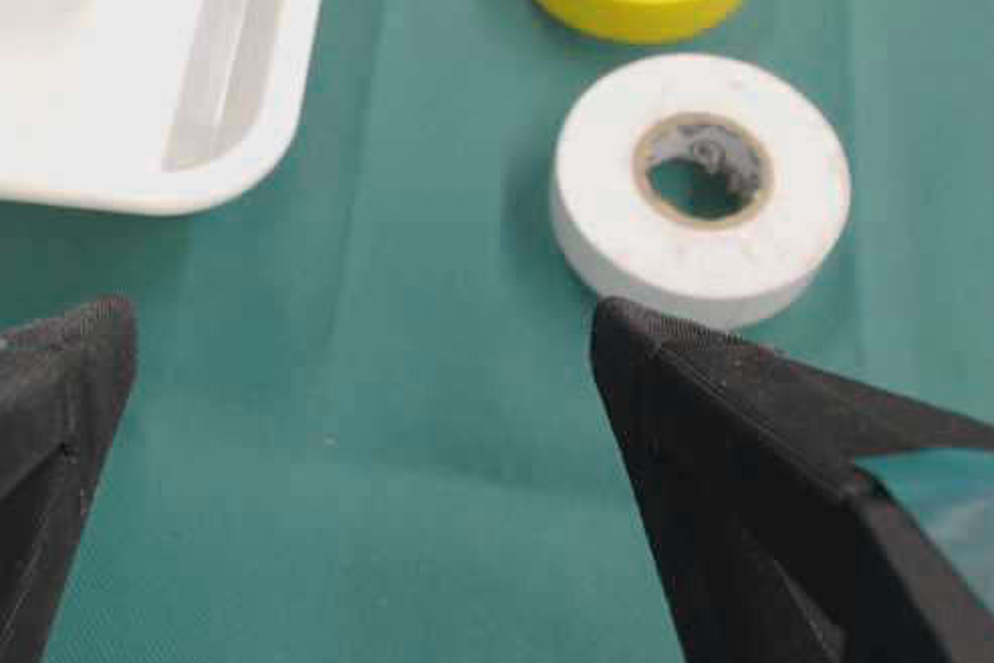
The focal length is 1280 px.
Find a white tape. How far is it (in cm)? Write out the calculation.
Position in the image: (718, 113)
Endpoints: (560, 147), (843, 227)
Apparent size = √((843 - 560)² + (227 - 147)²) = 294 px
Real size ≈ 7.6 cm
Depth = focal length × real size / apparent size = 1280 × 7.6 / 294 = 33.1 cm
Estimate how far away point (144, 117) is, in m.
0.371
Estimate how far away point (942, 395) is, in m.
0.330
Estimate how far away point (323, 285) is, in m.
0.346
